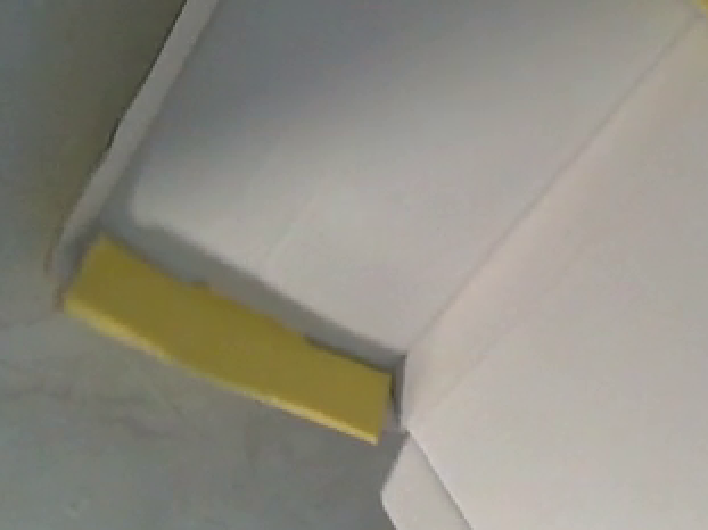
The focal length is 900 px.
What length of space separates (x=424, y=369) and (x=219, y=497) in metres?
0.111

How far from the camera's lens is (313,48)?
0.297 meters

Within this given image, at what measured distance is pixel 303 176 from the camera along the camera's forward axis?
1.060 feet

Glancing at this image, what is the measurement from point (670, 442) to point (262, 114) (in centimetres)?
17.3

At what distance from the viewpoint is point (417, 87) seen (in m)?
0.305

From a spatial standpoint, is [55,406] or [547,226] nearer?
[547,226]

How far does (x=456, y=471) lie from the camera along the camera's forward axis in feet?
1.109

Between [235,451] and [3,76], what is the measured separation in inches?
6.99

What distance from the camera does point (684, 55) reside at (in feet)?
0.918

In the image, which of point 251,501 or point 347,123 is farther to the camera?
point 251,501

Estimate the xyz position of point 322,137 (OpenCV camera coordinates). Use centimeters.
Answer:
(-1.0, -4.4, 31.5)

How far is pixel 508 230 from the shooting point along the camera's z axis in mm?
334

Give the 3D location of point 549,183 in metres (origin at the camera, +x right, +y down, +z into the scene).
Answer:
(0.072, -0.030, 0.321)

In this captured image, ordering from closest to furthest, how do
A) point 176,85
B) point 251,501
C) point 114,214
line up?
point 176,85 → point 114,214 → point 251,501

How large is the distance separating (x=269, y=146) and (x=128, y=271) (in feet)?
0.222

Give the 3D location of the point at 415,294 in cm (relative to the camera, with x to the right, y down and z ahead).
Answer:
(2.5, 1.2, 35.0)

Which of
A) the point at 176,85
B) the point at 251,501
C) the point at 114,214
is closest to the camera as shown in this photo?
the point at 176,85

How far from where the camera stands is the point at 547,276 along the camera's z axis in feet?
1.045

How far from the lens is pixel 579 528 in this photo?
300 millimetres

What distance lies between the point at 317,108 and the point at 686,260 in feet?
0.437

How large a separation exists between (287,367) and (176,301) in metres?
0.048

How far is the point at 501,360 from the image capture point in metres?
0.329

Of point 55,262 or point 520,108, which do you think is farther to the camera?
point 55,262
